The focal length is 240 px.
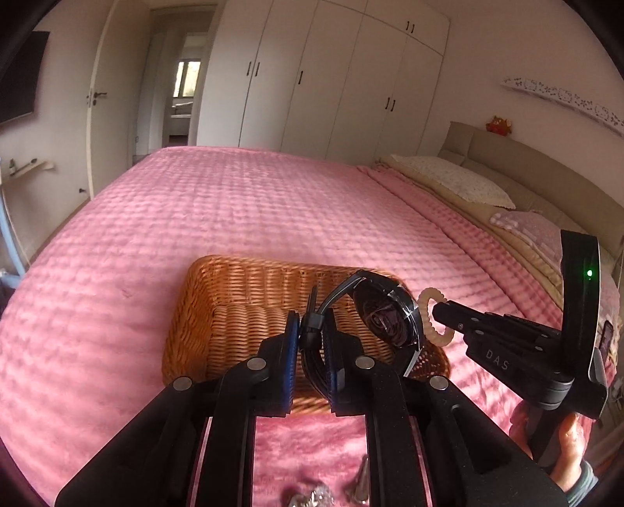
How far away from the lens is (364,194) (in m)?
0.900

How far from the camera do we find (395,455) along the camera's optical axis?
4.0 cm

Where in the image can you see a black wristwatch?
(390, 319)

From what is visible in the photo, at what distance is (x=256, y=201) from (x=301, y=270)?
13.65 inches

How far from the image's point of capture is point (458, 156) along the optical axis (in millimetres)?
1439

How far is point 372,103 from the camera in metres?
1.771

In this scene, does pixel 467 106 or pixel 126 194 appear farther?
pixel 467 106

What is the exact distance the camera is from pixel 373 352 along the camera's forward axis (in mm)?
273

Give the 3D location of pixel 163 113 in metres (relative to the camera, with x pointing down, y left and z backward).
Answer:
(-2.140, 2.197, -2.563)

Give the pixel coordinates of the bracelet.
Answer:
(429,316)

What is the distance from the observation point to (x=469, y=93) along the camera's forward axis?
1.387 m

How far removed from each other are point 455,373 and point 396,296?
276 millimetres

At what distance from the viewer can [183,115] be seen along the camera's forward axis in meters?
3.172

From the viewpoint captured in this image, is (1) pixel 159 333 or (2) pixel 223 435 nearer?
(2) pixel 223 435

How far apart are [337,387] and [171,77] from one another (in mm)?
4101

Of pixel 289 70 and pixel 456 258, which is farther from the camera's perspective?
pixel 289 70

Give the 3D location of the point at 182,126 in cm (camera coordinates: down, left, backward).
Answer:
(-228.0, 224.5, -328.1)

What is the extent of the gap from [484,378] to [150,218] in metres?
0.687

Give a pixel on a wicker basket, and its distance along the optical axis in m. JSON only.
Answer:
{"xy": [233, 312], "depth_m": 0.284}

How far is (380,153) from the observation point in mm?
2097
